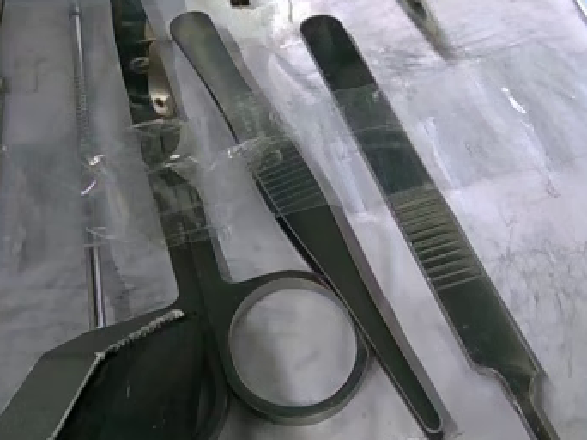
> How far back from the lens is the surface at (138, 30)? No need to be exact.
17 centimetres
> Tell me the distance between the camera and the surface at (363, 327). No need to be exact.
11 centimetres
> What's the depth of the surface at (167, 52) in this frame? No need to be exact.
16 centimetres
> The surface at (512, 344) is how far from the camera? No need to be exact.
11 centimetres
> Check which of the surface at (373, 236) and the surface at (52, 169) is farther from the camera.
The surface at (52, 169)
